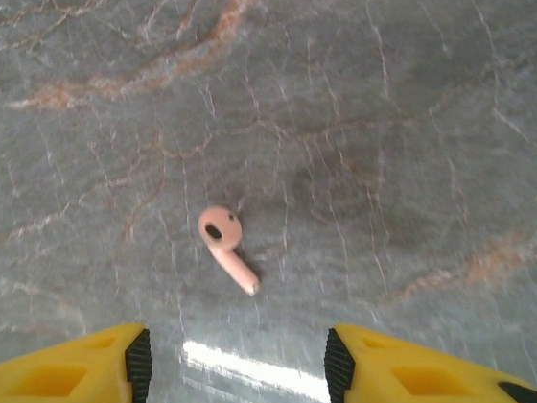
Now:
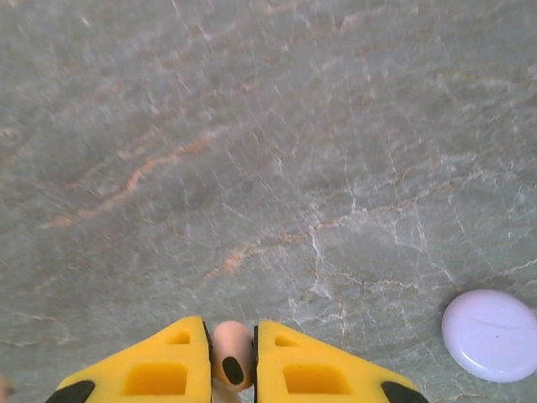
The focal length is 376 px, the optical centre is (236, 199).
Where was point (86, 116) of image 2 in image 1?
out of view
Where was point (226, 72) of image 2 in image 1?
out of view
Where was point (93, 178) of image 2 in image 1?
out of view
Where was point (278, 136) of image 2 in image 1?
out of view
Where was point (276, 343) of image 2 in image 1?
on the gripper
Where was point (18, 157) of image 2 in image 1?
out of view
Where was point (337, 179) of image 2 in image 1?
out of view
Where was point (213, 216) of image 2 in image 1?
[459, 141]
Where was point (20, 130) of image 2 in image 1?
out of view
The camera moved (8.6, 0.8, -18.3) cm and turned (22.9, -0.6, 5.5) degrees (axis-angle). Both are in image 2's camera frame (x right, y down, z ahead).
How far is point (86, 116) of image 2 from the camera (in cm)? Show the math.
Same point in image 1: out of view, so can't triangulate
Estimated depth: about 35.3 cm
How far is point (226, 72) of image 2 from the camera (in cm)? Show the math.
Same point in image 1: out of view, so can't triangulate
Estimated depth: about 31.9 cm
